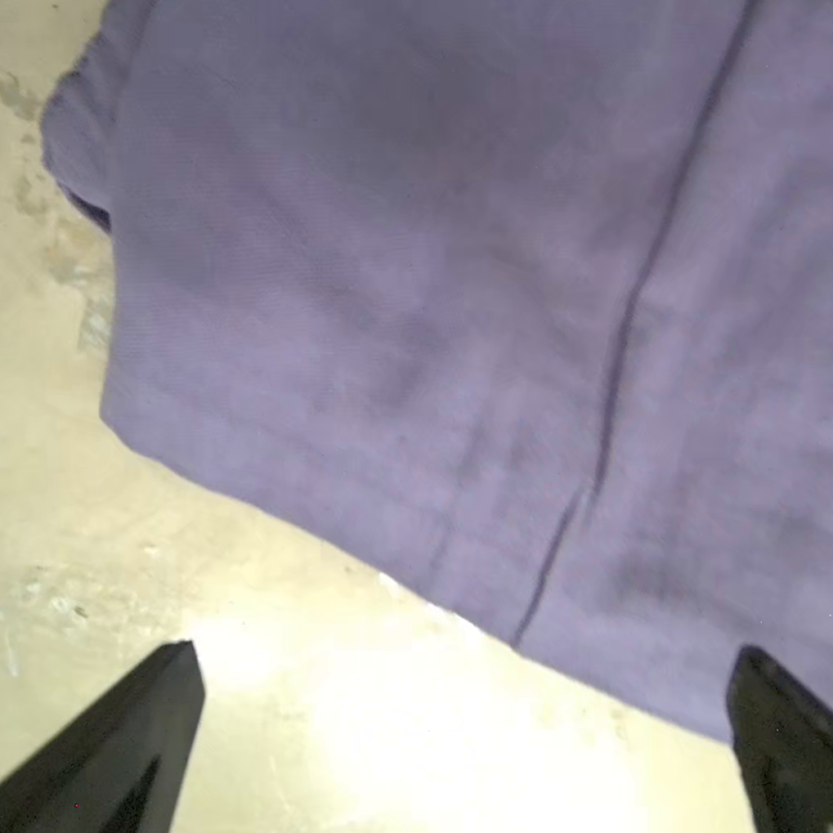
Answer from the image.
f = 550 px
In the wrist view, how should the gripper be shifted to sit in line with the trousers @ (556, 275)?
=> 3.0 centimetres to the right; 3.0 centimetres up
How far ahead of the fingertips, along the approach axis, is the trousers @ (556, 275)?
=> 11.9 centimetres
